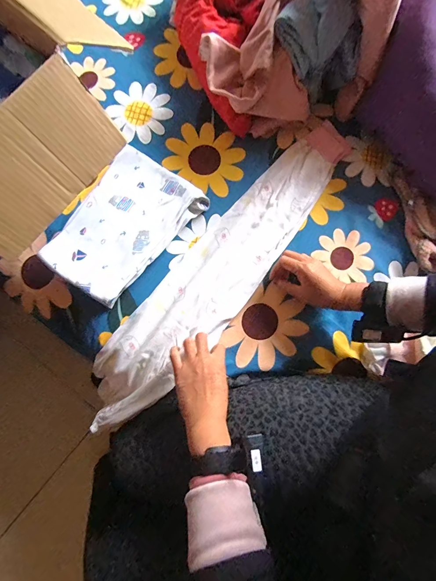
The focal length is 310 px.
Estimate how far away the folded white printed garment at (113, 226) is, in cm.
54.9
